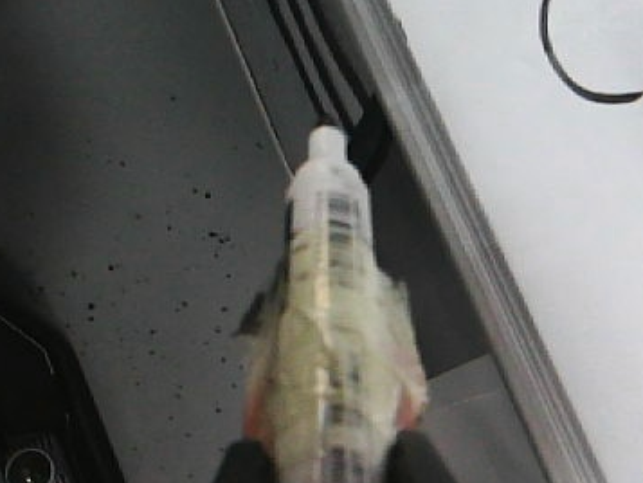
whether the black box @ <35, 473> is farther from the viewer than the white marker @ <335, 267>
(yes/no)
Yes

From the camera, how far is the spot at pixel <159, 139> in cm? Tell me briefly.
About 123.2 cm from the camera.

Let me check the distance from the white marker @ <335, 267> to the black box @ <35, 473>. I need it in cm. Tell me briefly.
approx 87.2 cm

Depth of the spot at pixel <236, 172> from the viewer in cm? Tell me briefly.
Close to 122.5 cm.

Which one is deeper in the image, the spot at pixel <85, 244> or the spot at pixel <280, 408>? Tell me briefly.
The spot at pixel <85, 244> is the farther one.

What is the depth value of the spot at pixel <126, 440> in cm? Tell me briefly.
Close to 111.5 cm.

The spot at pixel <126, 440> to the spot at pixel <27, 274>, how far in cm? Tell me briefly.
About 25.7 cm apart.

